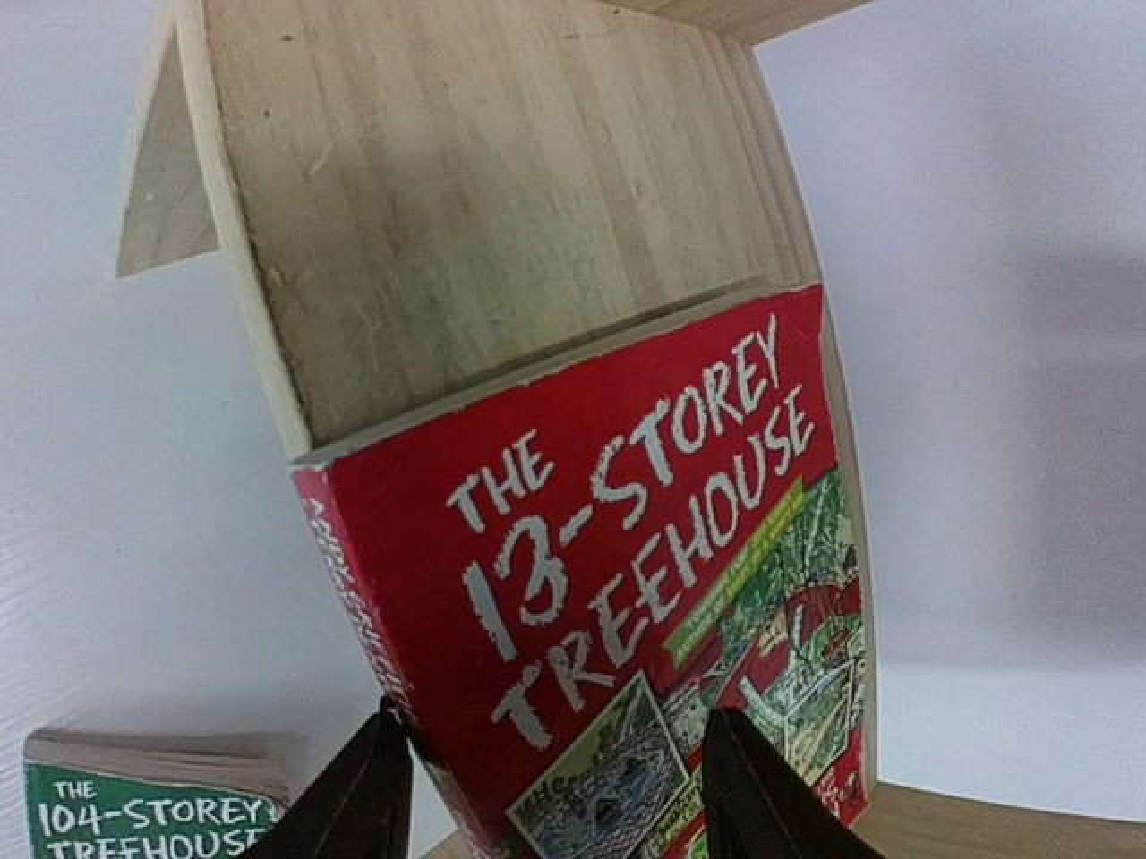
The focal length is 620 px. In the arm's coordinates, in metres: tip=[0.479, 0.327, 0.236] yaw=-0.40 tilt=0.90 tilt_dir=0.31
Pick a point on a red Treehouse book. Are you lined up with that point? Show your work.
Red Treehouse book: pixel (627, 519)
Going straight down, the gripper lands at: (552, 742)
Gap right in the picture ≈ 0.016 m
Gap up in the picture ≈ 0.037 m
Picture right, in the arm's axes = (cos(yaw), sin(yaw)) = (cos(-0.40), sin(-0.40)) = (0.921, -0.389)
Picture up, in the arm's axes = (-sin(yaw), cos(yaw)) = (0.389, 0.921)
Move = gap right * picture right + gap up * picture up = 0.016 * (0.921, -0.389) + 0.037 * (0.389, 0.921) = (0.029, 0.028) m
New position = tip + move = (0.479, 0.327) + (0.029, 0.028) = (0.508, 0.355) m
Length of the move = sqrt(0.029^2 + 0.028^2) = 0.040 m
Lined up (within 0.02 m)? 0.040 >= 0.02, so no
